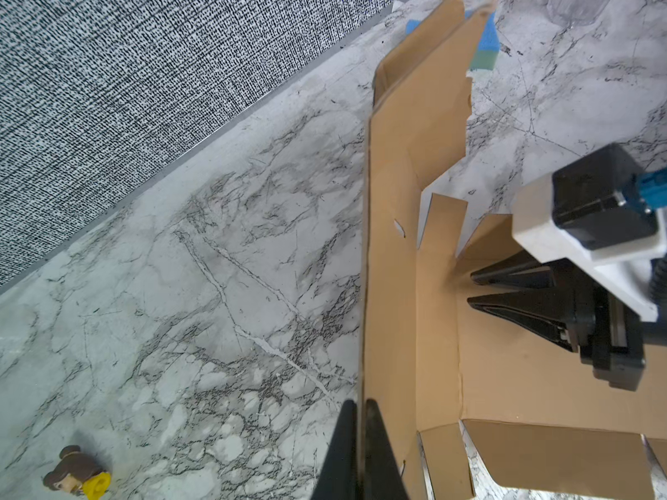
Which sits in front relative to the camera, the surface at [44, 110] or the surface at [567, 316]?
Options: the surface at [567, 316] | the surface at [44, 110]
-> the surface at [567, 316]
If you stretched a string from the surface at [44, 110] straight to the surface at [142, 24], how long would it be?
Options: 37 mm | 58 mm | 141 mm | 90 mm
-> 141 mm
how far between the surface at [593, 428] and the surface at [567, 316]
Options: 71 mm | 50 mm | 141 mm | 100 mm
-> 141 mm
Check whether the surface at [588, 217] lies at a greater depth than the surface at [142, 24].
Options: Yes | No
-> No
In the actual world, the surface at [131, 397] is how far from the surface at [578, 31]?
Options: 1231 mm | 688 mm
-> 688 mm
Is it the case that the surface at [593, 428] lies farther from the camera than the surface at [578, 31]?
Options: Yes | No
-> No
So how far away from us is the surface at [131, 397] in this picture?
Options: 336 mm | 129 mm | 80 mm | 208 mm
-> 336 mm
